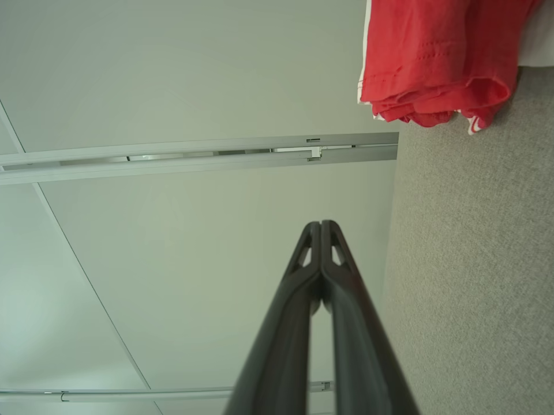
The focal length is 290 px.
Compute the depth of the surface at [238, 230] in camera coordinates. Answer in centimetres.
74.3
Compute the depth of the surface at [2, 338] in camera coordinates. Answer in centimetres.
95.0
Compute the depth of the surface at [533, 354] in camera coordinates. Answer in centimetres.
15.6
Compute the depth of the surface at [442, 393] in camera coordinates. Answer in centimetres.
28.4
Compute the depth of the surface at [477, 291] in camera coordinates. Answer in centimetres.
21.5
